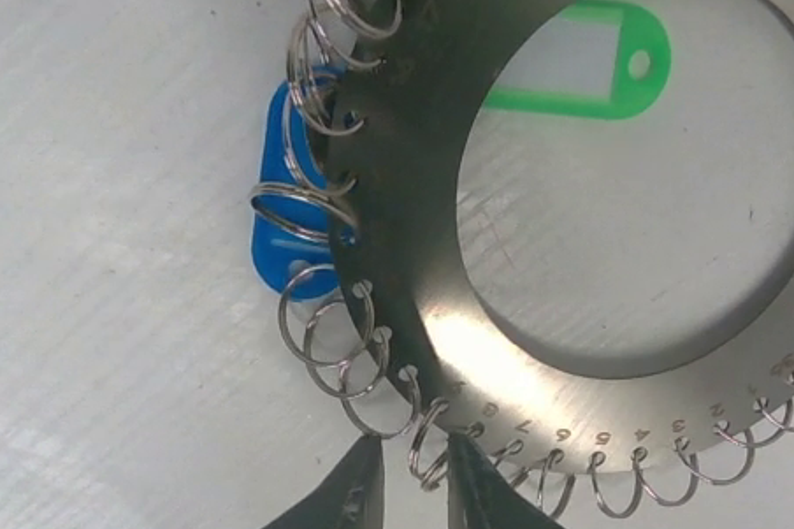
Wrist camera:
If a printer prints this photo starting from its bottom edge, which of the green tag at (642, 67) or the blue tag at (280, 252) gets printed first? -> The blue tag
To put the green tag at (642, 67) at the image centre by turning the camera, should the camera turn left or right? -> Right
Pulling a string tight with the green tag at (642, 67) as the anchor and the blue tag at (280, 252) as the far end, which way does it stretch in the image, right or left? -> Left
